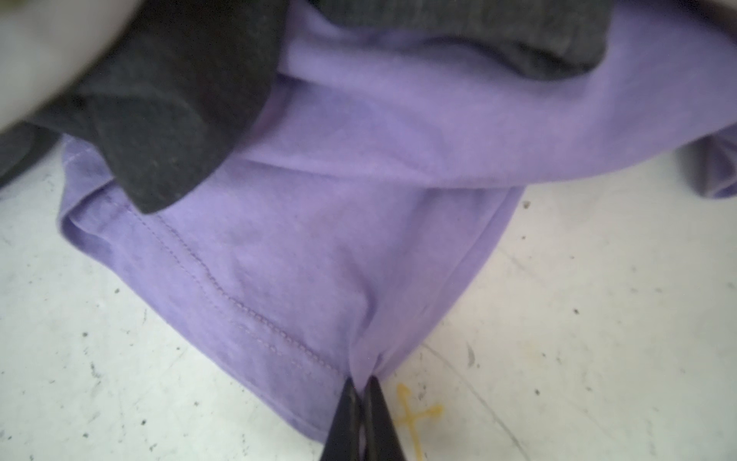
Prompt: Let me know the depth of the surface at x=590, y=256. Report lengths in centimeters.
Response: About 9.2 centimeters.

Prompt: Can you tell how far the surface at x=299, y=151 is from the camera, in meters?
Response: Close to 0.082 meters.

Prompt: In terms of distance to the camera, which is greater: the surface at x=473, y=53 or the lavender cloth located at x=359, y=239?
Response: The more distant is the lavender cloth located at x=359, y=239.

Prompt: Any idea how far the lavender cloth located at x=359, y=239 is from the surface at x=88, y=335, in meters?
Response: roughly 0.124 meters

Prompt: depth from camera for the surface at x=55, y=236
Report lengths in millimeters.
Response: 113 millimeters or so.

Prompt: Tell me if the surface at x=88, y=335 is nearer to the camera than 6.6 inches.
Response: Yep.

